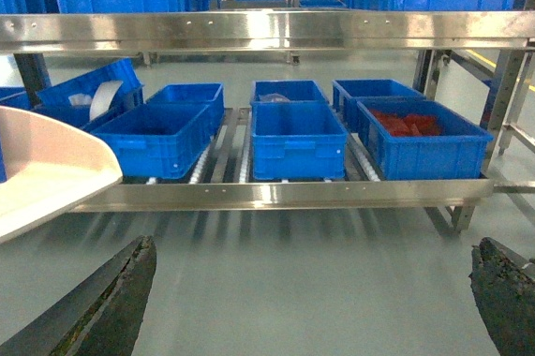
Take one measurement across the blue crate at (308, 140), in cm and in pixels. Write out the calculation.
Actual span ≈ 30.7 cm
Edge pixels: (252, 141), (346, 140)
Span in the image = √((346 - 252)² + (141 - 140)²) = 94 px
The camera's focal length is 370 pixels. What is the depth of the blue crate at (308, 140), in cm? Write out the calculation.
Distance = focal length × actual span / span in the image = 370 × 30.7 / 94 = 120.8 cm
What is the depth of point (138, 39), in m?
0.989
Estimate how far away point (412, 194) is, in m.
1.250
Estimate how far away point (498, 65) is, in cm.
115.2
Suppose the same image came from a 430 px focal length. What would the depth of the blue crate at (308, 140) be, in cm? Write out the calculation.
Distance = focal length × actual span / span in the image = 430 × 30.7 / 94 = 140.4 cm
